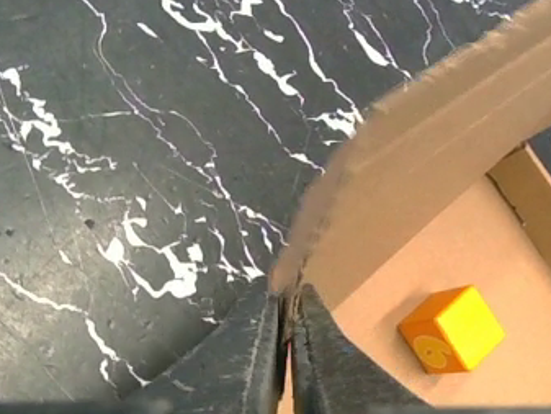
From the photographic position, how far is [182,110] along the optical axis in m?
0.29

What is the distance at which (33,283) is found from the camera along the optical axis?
236 mm

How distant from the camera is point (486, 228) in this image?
335 millimetres

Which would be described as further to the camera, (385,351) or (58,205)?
(385,351)

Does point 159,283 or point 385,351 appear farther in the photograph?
point 385,351

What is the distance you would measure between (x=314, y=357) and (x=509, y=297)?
0.853 feet

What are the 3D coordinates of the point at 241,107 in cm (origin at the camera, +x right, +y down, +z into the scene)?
(-1.6, -4.8, 30.9)

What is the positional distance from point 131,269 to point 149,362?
0.04 meters

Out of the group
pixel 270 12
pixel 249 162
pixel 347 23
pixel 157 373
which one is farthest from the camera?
pixel 347 23

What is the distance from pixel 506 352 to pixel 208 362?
0.847 ft

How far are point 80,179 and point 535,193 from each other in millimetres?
227

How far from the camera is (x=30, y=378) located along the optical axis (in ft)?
0.74

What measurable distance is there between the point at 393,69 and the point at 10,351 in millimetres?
253

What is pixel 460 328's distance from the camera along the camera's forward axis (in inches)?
10.78

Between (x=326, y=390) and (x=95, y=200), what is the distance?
194mm

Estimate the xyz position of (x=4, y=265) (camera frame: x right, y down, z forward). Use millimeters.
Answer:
(-98, 21, 234)

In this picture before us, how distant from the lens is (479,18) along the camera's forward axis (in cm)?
43.1

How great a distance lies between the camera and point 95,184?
10.29 inches

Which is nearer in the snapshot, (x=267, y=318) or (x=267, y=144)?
(x=267, y=318)

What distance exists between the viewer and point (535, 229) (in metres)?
0.34

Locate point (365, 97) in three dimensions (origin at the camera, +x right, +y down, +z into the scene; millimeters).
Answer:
(49, -60, 352)

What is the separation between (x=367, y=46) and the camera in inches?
14.43

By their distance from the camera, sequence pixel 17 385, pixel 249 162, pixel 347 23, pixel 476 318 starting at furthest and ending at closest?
pixel 347 23 → pixel 249 162 → pixel 476 318 → pixel 17 385
